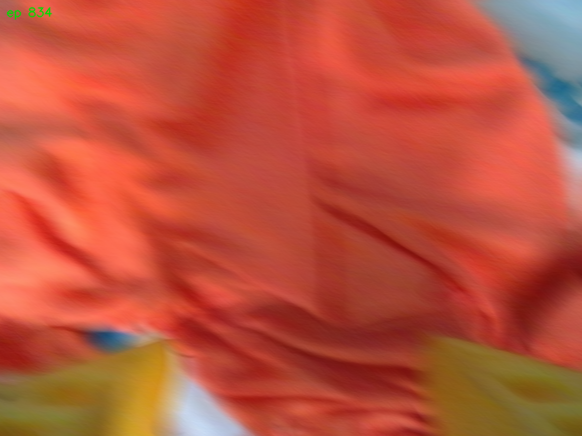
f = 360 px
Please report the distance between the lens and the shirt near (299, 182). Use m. 0.108
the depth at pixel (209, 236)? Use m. 0.120
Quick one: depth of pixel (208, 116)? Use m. 0.116
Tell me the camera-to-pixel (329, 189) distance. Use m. 0.108
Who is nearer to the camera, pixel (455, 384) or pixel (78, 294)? pixel (455, 384)
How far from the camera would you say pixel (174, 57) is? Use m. 0.113
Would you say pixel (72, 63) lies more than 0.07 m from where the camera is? yes
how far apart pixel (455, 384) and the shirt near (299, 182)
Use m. 0.066
